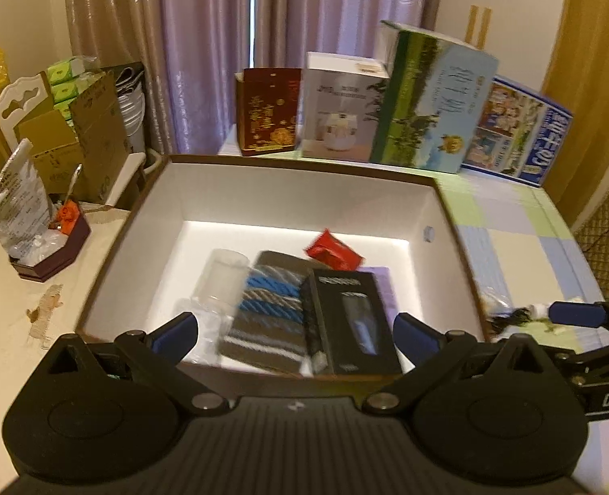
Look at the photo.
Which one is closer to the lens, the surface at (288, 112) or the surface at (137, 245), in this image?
the surface at (137, 245)

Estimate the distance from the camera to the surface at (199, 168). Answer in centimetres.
around 35.1 centimetres

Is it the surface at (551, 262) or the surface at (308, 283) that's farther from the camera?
the surface at (551, 262)

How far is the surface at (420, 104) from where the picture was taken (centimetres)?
around 46.5 centimetres

